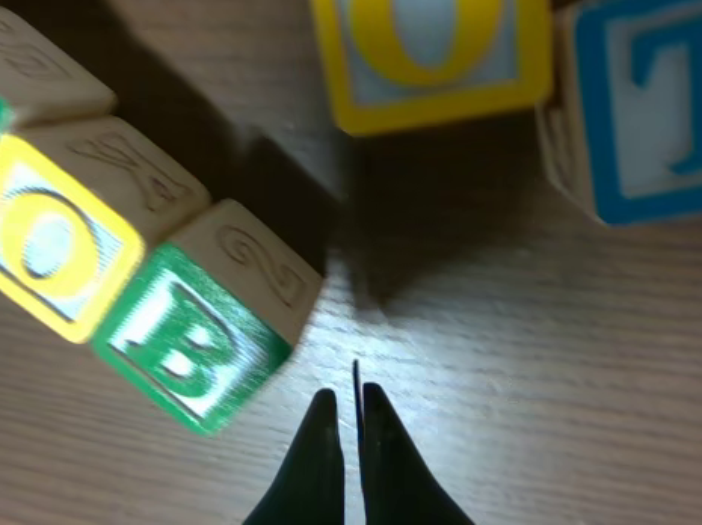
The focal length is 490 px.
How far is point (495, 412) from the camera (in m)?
0.12
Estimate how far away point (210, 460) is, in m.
0.14
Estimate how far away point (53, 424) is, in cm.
14.4
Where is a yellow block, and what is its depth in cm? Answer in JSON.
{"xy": [44, 240], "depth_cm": 8.6}
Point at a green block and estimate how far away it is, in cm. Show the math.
Position in the image: (181, 338)
Endpoints: (126, 290), (249, 397)
Span in pixels = sqrt((249 - 126)^2 + (397 - 290)^2) = 163 px
Real span ≈ 2.9 cm
Distance = focal length * real span / span in pixels = 490 * 2.9 / 163 = 8.7 cm
